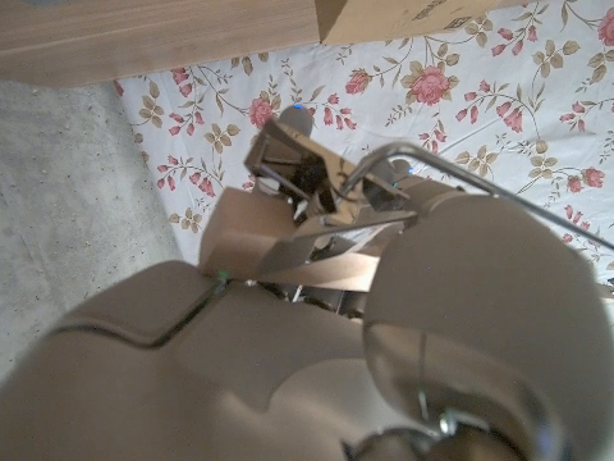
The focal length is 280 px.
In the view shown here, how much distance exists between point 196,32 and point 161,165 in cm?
28.3

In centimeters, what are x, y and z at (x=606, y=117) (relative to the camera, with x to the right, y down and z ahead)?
(51.2, -17.8, 45.5)

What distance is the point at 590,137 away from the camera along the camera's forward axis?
46.6cm

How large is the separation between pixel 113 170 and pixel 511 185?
79.3 cm

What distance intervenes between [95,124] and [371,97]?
1.769ft

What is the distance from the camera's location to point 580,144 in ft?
1.55

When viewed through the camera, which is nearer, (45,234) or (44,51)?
(44,51)

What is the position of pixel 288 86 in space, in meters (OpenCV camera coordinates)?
(-0.031, -0.239, 0.525)

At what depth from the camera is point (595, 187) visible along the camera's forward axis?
1.585 feet

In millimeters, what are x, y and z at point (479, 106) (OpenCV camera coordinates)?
(303, -199, 484)

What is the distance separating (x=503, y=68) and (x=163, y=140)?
2.050ft

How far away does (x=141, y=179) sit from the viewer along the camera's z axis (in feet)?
2.31

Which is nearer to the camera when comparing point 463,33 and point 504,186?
point 463,33

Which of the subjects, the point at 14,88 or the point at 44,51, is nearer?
the point at 44,51

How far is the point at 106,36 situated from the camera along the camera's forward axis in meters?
0.36

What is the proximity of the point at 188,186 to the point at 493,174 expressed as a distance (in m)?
0.59

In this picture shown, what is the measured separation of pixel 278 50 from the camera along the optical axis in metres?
0.51

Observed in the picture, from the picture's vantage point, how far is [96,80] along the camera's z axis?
0.51 metres

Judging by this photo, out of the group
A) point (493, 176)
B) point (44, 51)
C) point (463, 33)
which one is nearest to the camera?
point (44, 51)

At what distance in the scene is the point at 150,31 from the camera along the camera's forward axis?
360 mm

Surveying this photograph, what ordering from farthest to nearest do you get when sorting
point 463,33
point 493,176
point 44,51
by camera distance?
point 493,176
point 463,33
point 44,51

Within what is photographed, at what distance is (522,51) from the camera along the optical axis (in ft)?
1.49

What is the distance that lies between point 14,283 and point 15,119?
225mm
